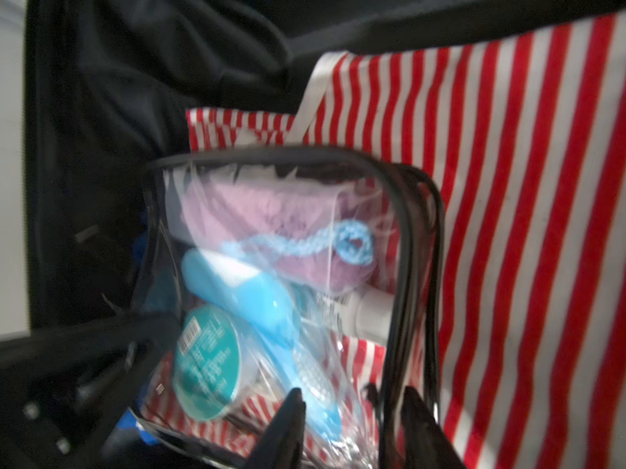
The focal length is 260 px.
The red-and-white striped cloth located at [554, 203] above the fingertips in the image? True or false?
true
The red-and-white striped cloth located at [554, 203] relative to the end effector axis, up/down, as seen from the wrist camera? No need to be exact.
up: 2 inches
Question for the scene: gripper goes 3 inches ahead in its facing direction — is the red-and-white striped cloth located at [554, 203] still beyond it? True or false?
false
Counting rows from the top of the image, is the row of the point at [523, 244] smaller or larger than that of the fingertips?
smaller
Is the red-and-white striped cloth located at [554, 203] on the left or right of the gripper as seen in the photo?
right
